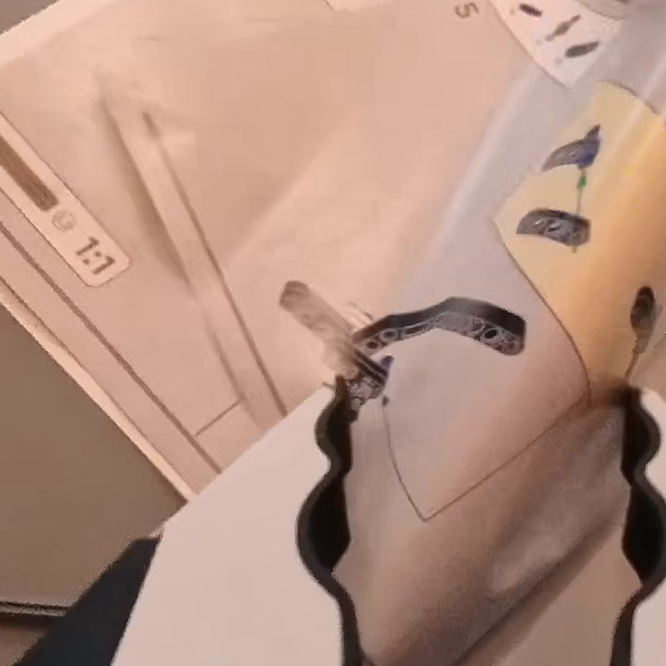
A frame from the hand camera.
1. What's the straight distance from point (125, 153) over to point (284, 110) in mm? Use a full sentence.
A straight line from point (125, 153) to point (284, 110) would be 37 millimeters long.
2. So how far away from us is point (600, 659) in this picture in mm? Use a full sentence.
Relative to the camera, point (600, 659) sits at a depth of 140 millimeters.
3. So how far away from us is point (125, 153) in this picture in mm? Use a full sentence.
In camera coordinates, point (125, 153) has a depth of 184 millimeters.
